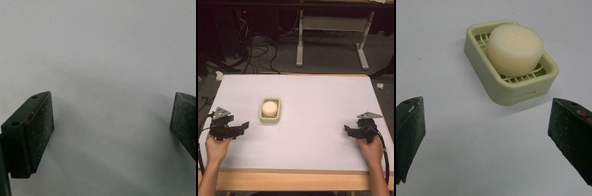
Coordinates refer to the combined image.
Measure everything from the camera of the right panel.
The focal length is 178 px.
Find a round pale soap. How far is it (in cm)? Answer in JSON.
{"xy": [514, 49], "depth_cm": 19.6}
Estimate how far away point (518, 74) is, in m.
0.21
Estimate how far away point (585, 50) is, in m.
0.29
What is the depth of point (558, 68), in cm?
21.0
